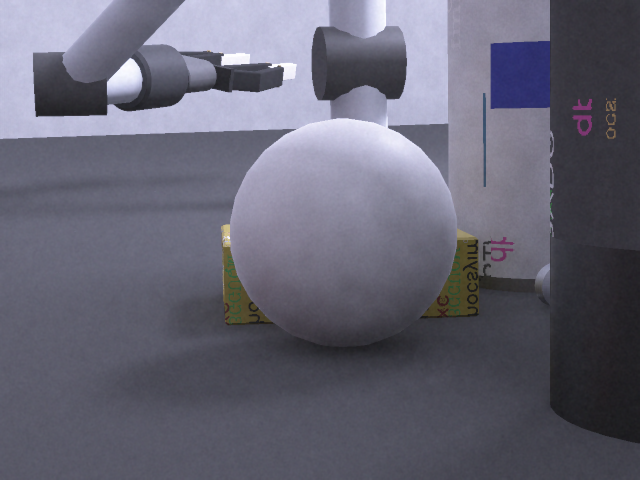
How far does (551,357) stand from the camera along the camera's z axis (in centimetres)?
27.1

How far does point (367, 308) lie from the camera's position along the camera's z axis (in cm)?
32.1

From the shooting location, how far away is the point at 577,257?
0.829ft

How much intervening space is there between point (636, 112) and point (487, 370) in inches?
3.91

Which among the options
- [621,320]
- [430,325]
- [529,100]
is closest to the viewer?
[621,320]

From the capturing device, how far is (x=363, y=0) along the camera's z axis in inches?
33.90

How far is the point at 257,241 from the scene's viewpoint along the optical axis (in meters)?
0.324

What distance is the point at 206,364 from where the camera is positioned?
12.86 inches

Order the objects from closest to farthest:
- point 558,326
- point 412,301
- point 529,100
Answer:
point 558,326, point 412,301, point 529,100

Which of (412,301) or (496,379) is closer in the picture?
(496,379)

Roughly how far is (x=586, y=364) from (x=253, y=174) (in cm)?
12.0

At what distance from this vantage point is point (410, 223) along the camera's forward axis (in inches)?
12.53

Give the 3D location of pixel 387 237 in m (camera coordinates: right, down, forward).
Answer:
(0.018, -0.001, 0.315)

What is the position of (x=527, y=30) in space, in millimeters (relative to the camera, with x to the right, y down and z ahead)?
(75, -76, 426)

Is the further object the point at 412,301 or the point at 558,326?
the point at 412,301

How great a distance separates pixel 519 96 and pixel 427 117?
15.856ft

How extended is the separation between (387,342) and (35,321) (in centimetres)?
12.6

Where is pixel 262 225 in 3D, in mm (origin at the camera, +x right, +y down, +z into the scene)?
(-16, -4, 322)

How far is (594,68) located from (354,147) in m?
0.093

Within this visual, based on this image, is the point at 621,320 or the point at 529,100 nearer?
the point at 621,320

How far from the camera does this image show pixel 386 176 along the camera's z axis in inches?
12.55

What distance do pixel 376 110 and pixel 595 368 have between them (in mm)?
636

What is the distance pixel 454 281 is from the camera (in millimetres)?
390
